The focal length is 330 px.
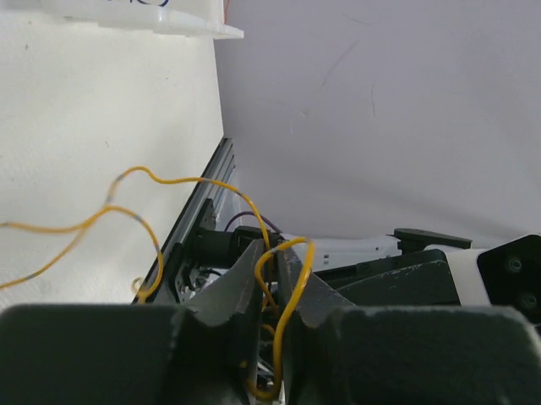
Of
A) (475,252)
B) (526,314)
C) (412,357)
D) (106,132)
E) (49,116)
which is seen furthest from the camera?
(106,132)

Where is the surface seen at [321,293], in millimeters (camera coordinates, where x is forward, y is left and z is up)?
(85, -13, -22)

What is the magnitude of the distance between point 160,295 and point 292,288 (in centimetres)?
37.8

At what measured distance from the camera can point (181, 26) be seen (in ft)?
0.896

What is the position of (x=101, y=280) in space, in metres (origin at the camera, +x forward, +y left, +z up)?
(0.305, 0.158, -0.067)

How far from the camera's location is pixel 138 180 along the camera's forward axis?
360mm

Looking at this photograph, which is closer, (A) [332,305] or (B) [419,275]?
(A) [332,305]

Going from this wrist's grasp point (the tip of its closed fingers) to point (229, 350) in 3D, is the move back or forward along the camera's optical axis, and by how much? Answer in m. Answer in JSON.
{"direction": "back", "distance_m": 0.093}

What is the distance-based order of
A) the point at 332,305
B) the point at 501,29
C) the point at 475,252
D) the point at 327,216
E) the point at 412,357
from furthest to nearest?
the point at 327,216, the point at 501,29, the point at 475,252, the point at 332,305, the point at 412,357

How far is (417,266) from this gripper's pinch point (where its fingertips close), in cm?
8.7

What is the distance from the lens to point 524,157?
702 millimetres

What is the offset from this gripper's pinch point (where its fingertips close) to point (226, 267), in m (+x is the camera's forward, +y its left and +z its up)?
(0.377, 0.072, -0.078)

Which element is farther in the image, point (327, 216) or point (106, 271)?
point (327, 216)

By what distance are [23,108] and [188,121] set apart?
29.5 centimetres

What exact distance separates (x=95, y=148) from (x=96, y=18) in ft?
0.362

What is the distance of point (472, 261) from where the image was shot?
0.625 feet

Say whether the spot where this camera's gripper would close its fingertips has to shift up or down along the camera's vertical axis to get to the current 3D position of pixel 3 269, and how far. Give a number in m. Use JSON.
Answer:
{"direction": "down", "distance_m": 0.021}

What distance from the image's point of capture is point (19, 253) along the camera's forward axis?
0.698 feet

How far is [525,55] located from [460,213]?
1.196 ft

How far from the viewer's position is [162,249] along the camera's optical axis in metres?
0.438

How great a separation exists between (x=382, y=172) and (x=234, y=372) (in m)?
0.759

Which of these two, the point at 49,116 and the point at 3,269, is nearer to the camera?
the point at 3,269

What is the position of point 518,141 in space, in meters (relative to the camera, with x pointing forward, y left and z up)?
(0.681, -0.511, 0.138)

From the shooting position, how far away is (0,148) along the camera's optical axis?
19.5 cm

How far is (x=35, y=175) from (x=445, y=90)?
68.0 centimetres

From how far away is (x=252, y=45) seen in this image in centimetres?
63.4

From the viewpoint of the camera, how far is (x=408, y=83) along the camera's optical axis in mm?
640
